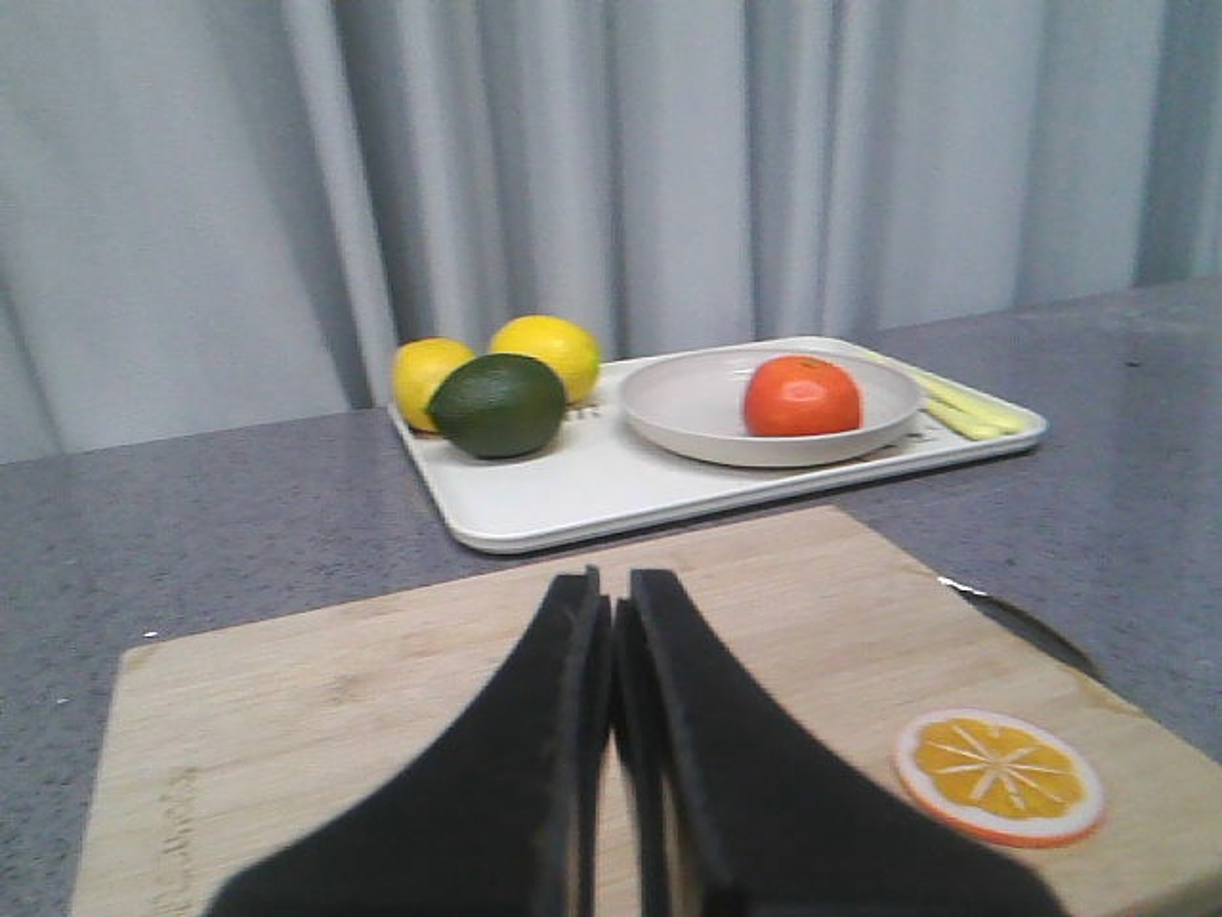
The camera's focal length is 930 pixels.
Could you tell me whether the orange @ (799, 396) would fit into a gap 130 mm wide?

yes

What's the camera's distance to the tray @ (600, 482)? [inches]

About 21.7 in.

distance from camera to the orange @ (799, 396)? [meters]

Somewhere near 0.537 m.

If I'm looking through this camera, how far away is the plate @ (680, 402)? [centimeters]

Maybe 68.5 cm.

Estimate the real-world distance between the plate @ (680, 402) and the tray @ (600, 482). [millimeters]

Estimated: 153 mm.

